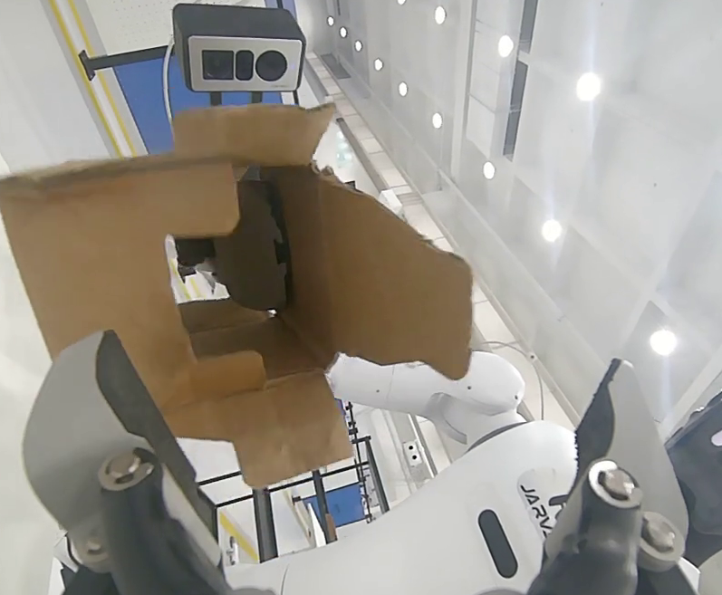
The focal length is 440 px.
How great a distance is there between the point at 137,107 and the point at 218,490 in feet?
7.913

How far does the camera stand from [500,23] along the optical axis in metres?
4.887

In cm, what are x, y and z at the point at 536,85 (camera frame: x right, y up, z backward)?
(186.4, 224.8, -467.7)

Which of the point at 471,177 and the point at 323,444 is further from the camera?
the point at 471,177

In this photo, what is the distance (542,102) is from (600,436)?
5.370 m

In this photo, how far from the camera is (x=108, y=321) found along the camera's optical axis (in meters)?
0.130

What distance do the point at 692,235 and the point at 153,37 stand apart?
426.4cm

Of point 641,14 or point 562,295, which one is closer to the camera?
point 641,14

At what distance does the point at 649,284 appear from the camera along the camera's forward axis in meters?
3.987

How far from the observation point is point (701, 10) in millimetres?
3120

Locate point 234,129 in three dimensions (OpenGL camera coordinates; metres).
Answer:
(-0.032, 0.042, -0.115)

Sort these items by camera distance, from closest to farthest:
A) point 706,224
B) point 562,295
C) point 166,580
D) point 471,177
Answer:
point 166,580
point 706,224
point 562,295
point 471,177

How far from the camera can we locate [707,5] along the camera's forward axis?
10.097ft

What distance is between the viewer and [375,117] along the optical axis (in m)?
7.451

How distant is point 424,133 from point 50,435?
7.228 metres

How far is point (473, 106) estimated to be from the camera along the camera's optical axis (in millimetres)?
5634

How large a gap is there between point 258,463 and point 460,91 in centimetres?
627.4

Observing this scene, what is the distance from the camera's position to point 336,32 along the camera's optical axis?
293.29 inches

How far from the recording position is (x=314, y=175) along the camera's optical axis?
137mm

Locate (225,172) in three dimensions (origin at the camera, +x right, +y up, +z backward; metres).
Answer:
(-0.038, 0.035, -0.126)

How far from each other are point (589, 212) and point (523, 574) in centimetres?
478.7

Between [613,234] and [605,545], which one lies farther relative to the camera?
[613,234]

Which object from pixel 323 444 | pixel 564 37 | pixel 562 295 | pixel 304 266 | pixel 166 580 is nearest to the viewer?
pixel 166 580
